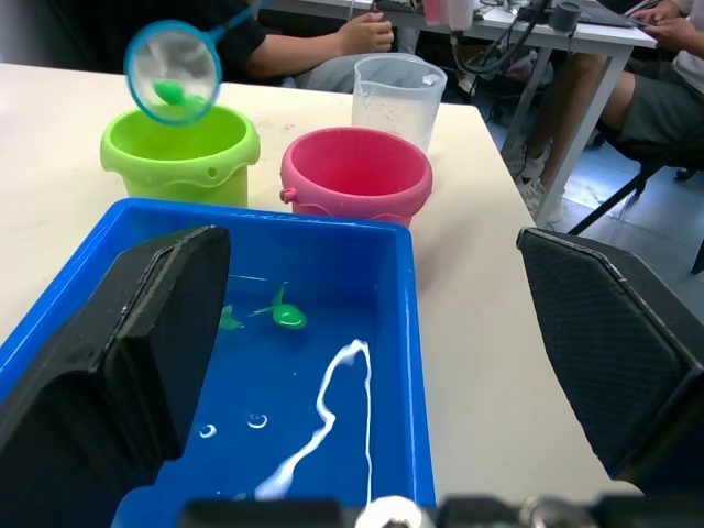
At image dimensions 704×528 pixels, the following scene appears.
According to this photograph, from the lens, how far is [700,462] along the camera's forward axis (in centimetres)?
5.8

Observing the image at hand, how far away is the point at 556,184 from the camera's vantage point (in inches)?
49.50

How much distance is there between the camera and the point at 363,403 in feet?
0.824

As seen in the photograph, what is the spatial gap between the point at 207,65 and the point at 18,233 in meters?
0.213

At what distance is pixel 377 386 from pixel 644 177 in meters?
1.332

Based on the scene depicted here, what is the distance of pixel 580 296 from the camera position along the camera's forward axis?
76 mm

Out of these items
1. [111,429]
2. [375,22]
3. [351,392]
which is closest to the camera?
[111,429]

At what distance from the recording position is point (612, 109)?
46.07 inches

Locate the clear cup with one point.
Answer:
(398, 102)

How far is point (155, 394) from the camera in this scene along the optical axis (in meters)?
0.063

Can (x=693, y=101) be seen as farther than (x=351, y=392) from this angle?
Yes

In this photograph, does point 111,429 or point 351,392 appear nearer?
point 111,429

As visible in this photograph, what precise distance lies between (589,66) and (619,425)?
1.327 meters

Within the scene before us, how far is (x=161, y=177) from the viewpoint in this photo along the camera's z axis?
284mm

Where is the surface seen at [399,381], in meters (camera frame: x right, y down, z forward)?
(0.024, 0.055, 0.203)

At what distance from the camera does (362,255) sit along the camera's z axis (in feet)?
0.941

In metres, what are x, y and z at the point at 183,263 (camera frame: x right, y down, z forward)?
(-0.027, 0.000, 0.070)

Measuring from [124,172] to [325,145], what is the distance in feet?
0.482
